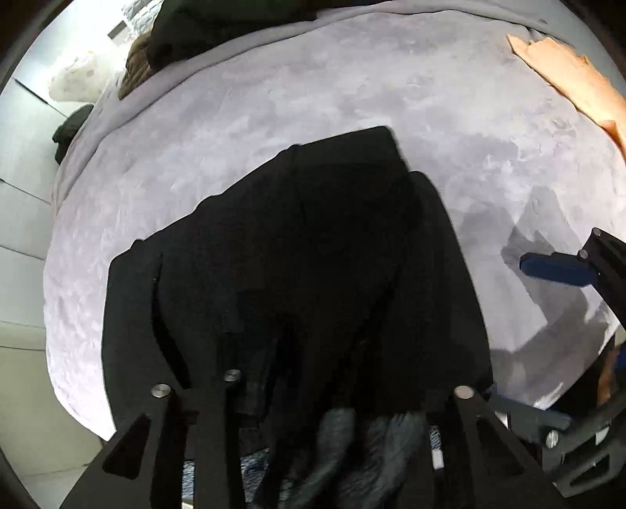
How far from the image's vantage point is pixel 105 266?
223 mm

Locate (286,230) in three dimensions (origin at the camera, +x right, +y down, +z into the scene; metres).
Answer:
(-0.016, -0.025, 0.149)

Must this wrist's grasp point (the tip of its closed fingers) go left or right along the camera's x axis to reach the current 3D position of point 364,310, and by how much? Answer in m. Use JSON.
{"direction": "right", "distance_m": 0.027}

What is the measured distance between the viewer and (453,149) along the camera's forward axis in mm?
148

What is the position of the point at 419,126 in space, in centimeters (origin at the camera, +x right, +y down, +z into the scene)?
(8.6, -11.7, 15.9)

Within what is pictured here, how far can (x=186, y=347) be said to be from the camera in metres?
0.14

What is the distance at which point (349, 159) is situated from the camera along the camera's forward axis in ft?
0.50

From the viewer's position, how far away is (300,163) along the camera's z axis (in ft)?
0.53

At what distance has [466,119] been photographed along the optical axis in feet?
0.49

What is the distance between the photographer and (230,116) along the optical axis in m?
0.20

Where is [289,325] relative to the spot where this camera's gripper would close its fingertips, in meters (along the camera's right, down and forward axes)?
(-0.013, -0.004, 0.001)

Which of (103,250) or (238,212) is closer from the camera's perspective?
(238,212)

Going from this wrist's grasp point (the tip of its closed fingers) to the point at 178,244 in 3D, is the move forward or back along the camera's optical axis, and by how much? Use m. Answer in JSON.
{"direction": "forward", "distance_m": 0.037}

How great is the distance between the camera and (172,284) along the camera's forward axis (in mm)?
155

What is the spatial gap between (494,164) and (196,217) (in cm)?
23.9

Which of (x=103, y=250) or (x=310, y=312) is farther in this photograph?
(x=103, y=250)

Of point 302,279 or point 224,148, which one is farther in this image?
point 224,148

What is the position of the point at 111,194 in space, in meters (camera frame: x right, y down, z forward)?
(-0.286, -0.109, 0.244)

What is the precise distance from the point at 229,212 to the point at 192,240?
0.04 m

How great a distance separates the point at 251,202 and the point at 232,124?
0.11 meters

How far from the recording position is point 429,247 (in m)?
0.13

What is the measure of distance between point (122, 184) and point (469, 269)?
38.8 cm

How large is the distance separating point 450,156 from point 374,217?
0.290 feet

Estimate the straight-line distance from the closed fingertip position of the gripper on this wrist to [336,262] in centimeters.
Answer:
4.2

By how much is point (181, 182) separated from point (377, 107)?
19.3 centimetres
